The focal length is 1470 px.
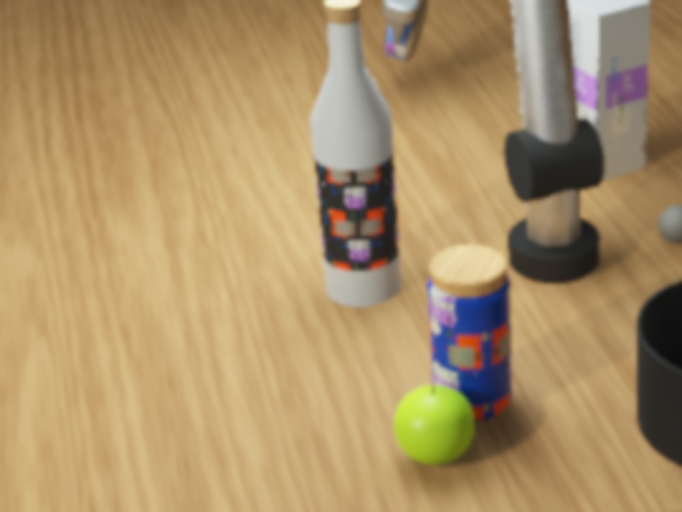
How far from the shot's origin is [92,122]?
185.5cm

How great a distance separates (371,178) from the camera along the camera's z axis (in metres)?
1.375

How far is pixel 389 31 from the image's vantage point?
1.777m

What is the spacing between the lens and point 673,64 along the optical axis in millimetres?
1897

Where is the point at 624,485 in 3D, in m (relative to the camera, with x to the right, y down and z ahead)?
(0.230, 0.186, 1.178)

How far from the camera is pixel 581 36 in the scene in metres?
1.564

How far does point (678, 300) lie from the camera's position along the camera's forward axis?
1266 millimetres

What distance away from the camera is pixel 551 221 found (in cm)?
143.3

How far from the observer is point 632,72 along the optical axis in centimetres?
158.1

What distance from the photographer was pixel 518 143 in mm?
1403
